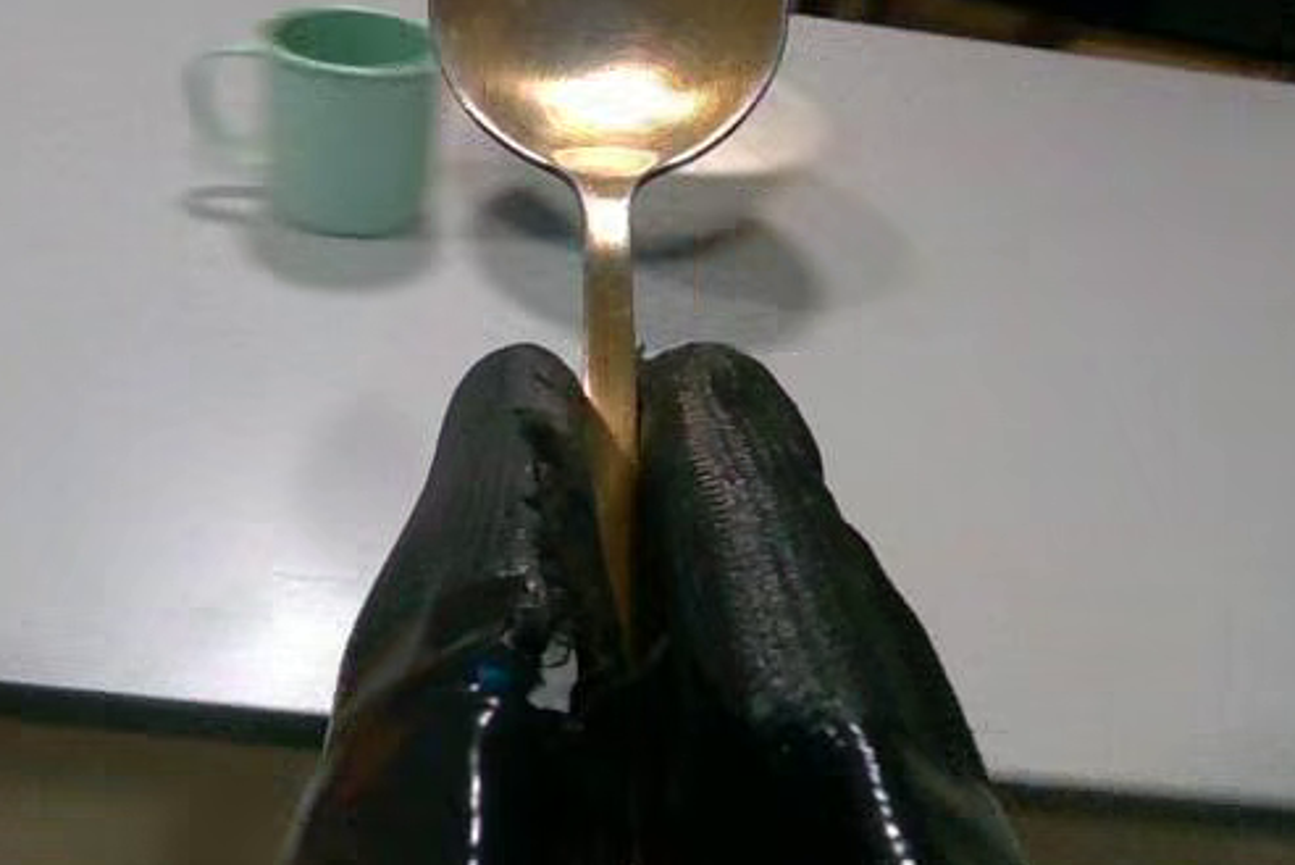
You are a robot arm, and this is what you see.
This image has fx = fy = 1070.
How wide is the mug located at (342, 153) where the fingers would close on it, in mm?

99mm.

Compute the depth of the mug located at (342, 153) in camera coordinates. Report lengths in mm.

433mm.

